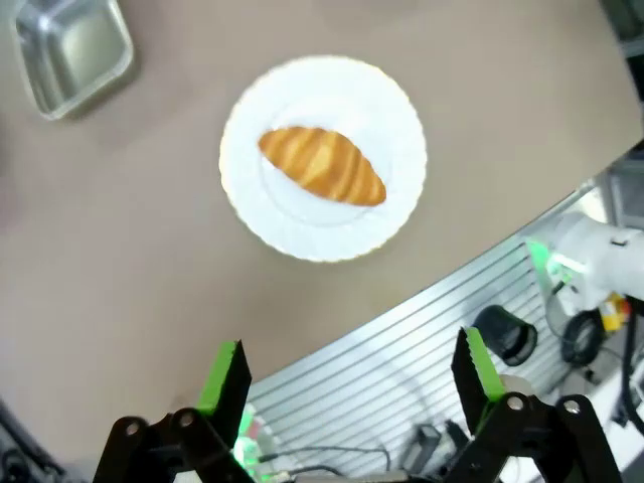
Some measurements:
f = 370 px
Give the true size of the bread at pixel column 322, row 164 along its longest axis. Use a full sentence. In the real world, the longest dimension of the bread at pixel column 322, row 164 is about 13.0 centimetres.
check: width of the bread at pixel column 322, row 164 < 9 centimetres? Yes
